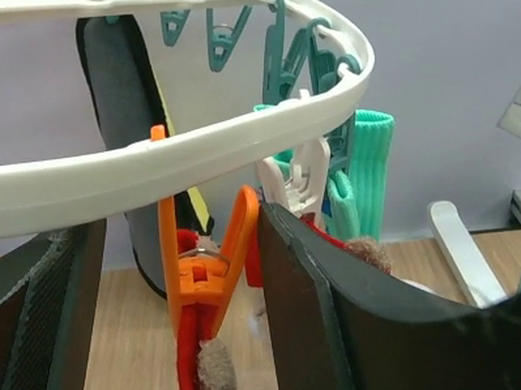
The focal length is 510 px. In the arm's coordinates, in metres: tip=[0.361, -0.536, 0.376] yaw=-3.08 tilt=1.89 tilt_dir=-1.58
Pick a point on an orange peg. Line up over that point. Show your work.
Orange peg: at (204, 258)
Spot straight below the gripper: (180, 214)
Gap right in the image ≈ 0.003 m
Gap up in the image ≈ 0.000 m
Image right, in the arm's axes = (cos(yaw), sin(yaw)) = (cos(-3.08), sin(-3.08)) = (-0.998, -0.062)
Image up, in the arm's axes = (-sin(yaw), cos(yaw)) = (0.062, -0.998)
Move = gap right × image right + gap up × image up = 0.003 × (-0.998, -0.062) + 0.000 × (0.062, -0.998) = (-0.003, 0.000) m
Goal = tip + move = (0.361, -0.536) + (-0.003, 0.000) = (0.358, -0.536) m
Length of the move = √((-0.003)² + 0.000²) = 0.003 m
Lined up already (within 0.02 m)? 0.003 < 0.02, so yes
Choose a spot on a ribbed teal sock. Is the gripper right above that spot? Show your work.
Ribbed teal sock: at (367, 163)
Spot straight below the gripper: (180, 214)
Gap right in the image ≈ 0.094 m
Gap up in the image ≈ 0.144 m
Image right, in the arm's axes = (cos(yaw), sin(yaw)) = (cos(-3.08), sin(-3.08)) = (-0.998, -0.062)
Image up, in the arm's axes = (-sin(yaw), cos(yaw)) = (0.062, -0.998)
Move = gap right × image right + gap up × image up = 0.094 × (-0.998, -0.062) + 0.144 × (0.062, -0.998) = (-0.085, -0.150) m
Goal = tip + move = (0.361, -0.536) + (-0.085, -0.150) = (0.276, -0.686) m
Length of the move = √((-0.085)² + (-0.150)²) = 0.172 m
Lined up (within 0.02 m)? 0.172 ≥ 0.02, so no
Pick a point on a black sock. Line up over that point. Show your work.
Black sock: at (119, 110)
Spot straight below the gripper: (180, 214)
Gap right in the image ≈ -0.081 m
Gap up in the image ≈ 0.296 m
Image right, in the arm's axes = (cos(yaw), sin(yaw)) = (cos(-3.08), sin(-3.08)) = (-0.998, -0.062)
Image up, in the arm's axes = (-sin(yaw), cos(yaw)) = (0.062, -0.998)
Move = gap right × image right + gap up × image up = -0.081 × (-0.998, -0.062) + 0.296 × (0.062, -0.998) = (0.099, -0.290) m
Goal = tip + move = (0.361, -0.536) + (0.099, -0.290) = (0.460, -0.826) m
Length of the move = √(0.099² + (-0.290)²) = 0.306 m
Lined up already (within 0.02 m)? 0.306 ≥ 0.02, so no
